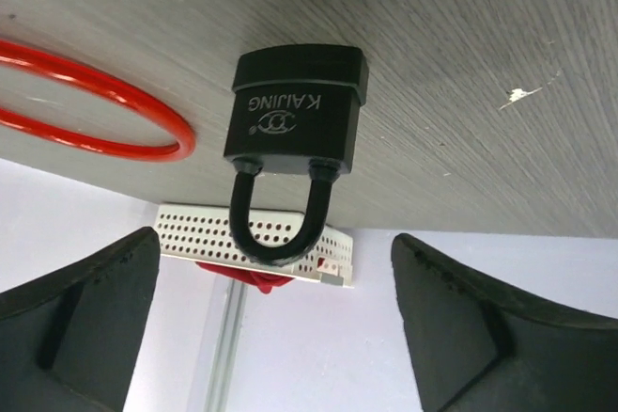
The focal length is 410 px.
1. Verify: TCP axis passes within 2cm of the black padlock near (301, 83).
No
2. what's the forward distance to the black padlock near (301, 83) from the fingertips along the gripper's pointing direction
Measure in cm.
It's 5.3cm.
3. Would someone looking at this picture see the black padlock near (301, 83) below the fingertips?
No.
